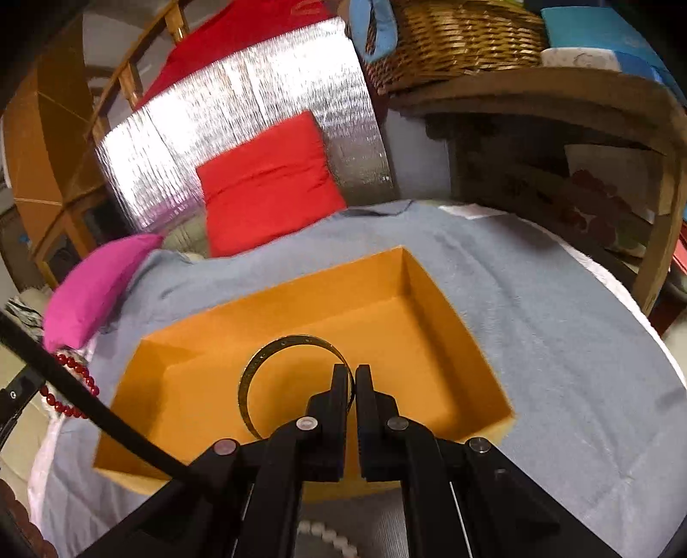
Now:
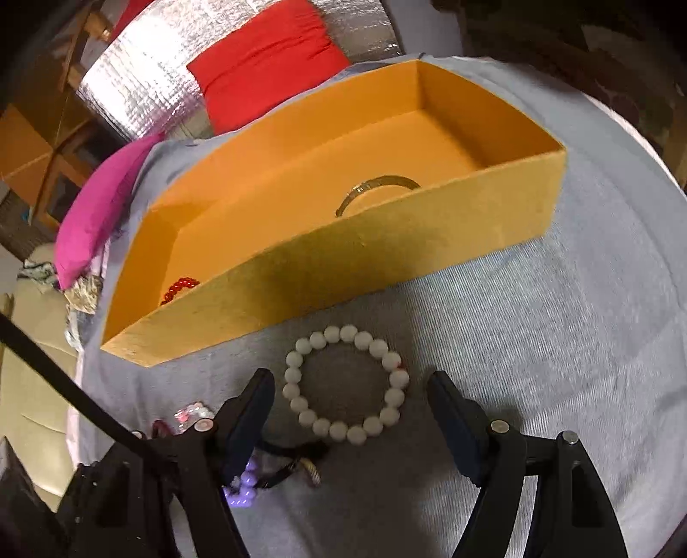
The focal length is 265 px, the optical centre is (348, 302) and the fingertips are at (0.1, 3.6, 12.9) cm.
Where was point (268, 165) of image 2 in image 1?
[256, 334]
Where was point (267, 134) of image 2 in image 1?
[260, 309]
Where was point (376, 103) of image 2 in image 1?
[361, 290]
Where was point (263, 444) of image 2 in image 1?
out of view
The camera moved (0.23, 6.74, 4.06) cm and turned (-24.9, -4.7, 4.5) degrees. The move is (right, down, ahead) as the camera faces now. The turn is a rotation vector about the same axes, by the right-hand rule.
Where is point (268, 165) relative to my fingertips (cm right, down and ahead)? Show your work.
In image 1: (256, 334)
Lens distortion: too large to triangulate
Depth ≈ 25.6 cm
Right of the camera ≈ -8.9 cm
Down from the camera ≈ -15.2 cm
Offset = (right, down, depth) − fingertips = (-8.9, -15.2, 25.6) − (0.1, 3.6, 12.9) = (-9.0, -18.8, 12.7) cm
Is that point where the fingertips would close? no
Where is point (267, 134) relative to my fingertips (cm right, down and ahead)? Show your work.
In image 1: (260, 309)
Lens distortion: too large to triangulate
Depth ≈ 22.3 cm
Right of the camera ≈ -8.4 cm
Down from the camera ≈ -17.3 cm
Offset = (right, down, depth) − fingertips = (-8.4, -17.3, 22.3) − (0.1, 3.6, 12.9) = (-8.5, -20.9, 9.4) cm
Is that point where the fingertips would close? no
